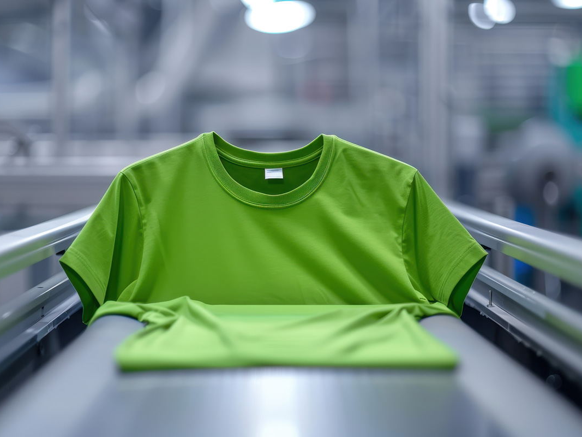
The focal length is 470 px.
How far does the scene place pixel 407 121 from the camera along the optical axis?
2196 mm

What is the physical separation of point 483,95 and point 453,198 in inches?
26.8

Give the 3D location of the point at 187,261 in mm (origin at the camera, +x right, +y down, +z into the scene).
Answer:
(-212, 89, 950)

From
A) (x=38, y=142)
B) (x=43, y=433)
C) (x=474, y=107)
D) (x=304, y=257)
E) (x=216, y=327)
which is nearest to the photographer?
(x=43, y=433)

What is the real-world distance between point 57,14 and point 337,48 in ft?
9.98

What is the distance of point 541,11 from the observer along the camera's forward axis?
205 centimetres

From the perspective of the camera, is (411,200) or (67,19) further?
(67,19)

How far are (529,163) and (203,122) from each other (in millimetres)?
3120

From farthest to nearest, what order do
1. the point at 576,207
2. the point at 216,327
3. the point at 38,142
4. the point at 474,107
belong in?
the point at 38,142
the point at 474,107
the point at 576,207
the point at 216,327

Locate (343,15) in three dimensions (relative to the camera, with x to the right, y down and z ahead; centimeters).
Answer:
(53, -205, 472)

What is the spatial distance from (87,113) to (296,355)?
13.1 feet

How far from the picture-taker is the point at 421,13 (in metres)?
1.79

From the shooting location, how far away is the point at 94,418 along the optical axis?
0.57 metres

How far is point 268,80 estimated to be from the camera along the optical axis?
14.6 feet

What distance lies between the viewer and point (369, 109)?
111 inches

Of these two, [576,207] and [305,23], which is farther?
[305,23]

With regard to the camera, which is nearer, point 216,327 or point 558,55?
point 216,327

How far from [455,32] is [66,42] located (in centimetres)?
169

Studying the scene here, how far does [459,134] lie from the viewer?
1.95 metres

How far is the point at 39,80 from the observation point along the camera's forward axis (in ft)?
14.9

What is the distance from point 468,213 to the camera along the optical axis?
111cm

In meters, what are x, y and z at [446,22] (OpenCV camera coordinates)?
(0.57, -0.71, 1.72)

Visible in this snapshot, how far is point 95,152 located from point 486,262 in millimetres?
2478
